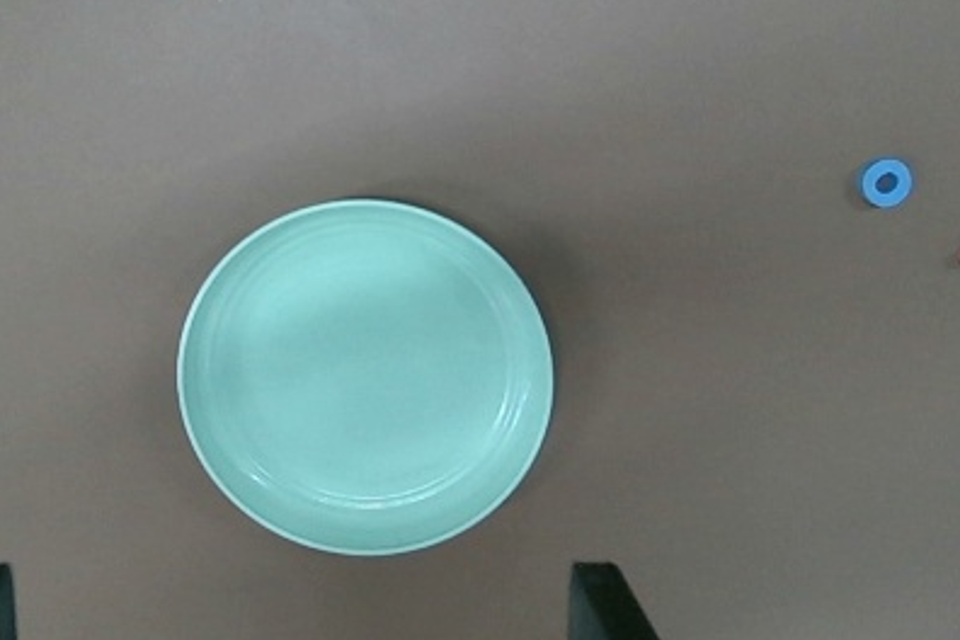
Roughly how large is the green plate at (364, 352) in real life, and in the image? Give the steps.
Real span ≈ 19.5 cm
Edges: (180, 378), (551, 378)
Span in pixels = 551 - 180 = 371 px
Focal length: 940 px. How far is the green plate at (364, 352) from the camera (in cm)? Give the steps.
Depth = focal length × real span / span in pixels = 940 × 19.5 / 371 = 49.4 cm
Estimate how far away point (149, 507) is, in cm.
53.8
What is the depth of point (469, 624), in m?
0.543
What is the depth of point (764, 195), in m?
0.488
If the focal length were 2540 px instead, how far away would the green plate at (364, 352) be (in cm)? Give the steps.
Depth = focal length × real span / span in pixels = 2540 × 19.5 / 371 = 133.5 cm
